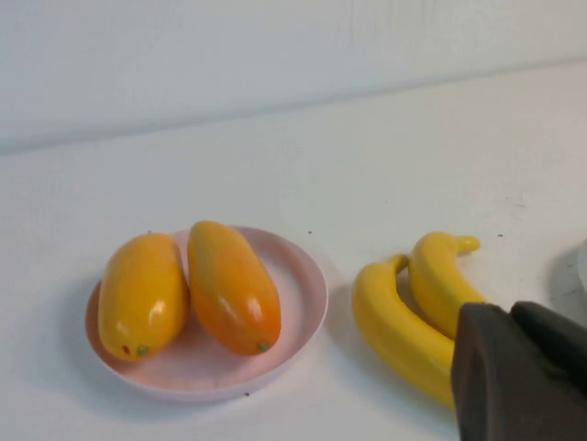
What's the grasp width for the fruit seen at column 143, row 303, in cm?
6.0
What's the camera's distance to the pink plate seen at column 194, row 371, in cm?
39.1
How far from the camera would you say the fruit seen at column 143, row 303 is, in cm?
37.3
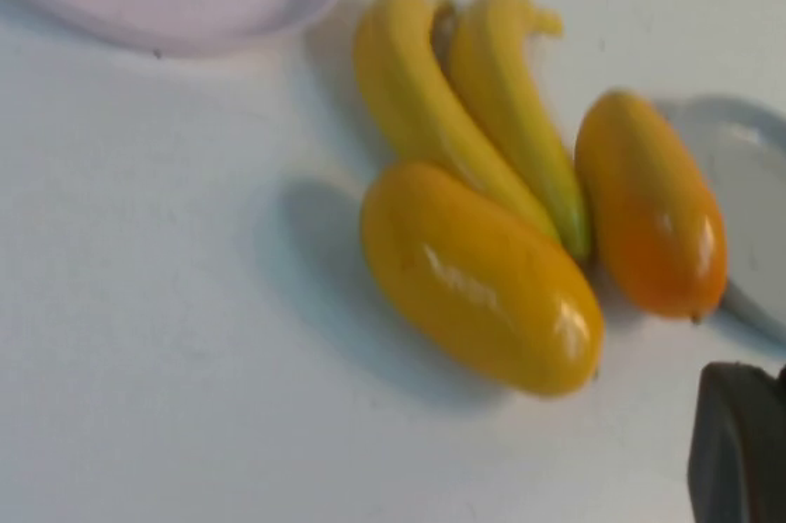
What's the camera's distance to the banana seen at column 487, row 73, in cm?
41.3
How far from the camera would you say the fruit seen at column 497, row 295 is, in cm?
31.5
